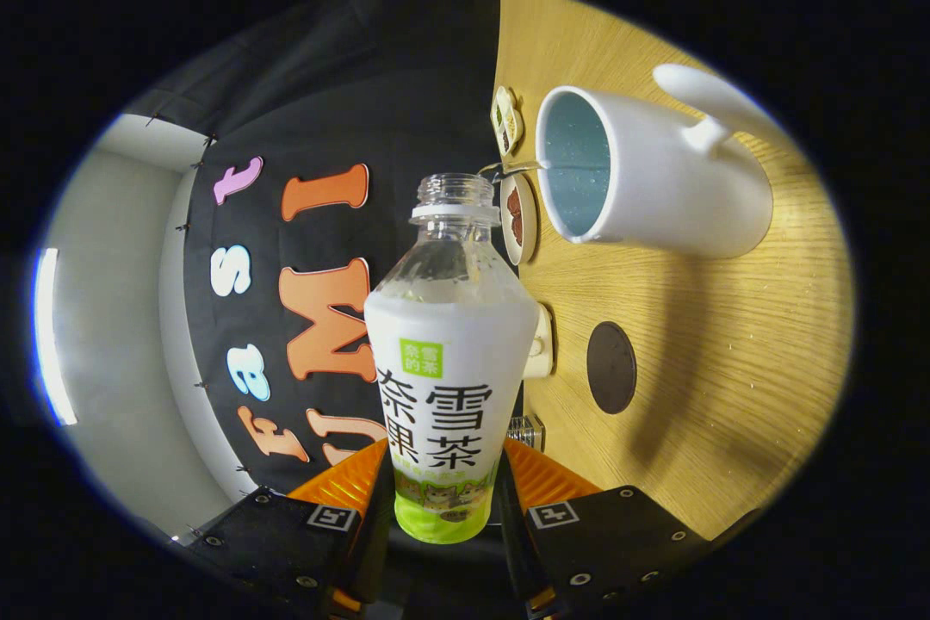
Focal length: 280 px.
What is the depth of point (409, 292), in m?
0.080
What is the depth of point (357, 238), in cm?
68.1
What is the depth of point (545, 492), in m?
0.083
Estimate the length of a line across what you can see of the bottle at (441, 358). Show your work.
Real size ≈ 5.1 cm
Edge pixels: (376, 369), (531, 345)
Apparent size = √((531 - 376)² + (369 - 345)²) = 157 px
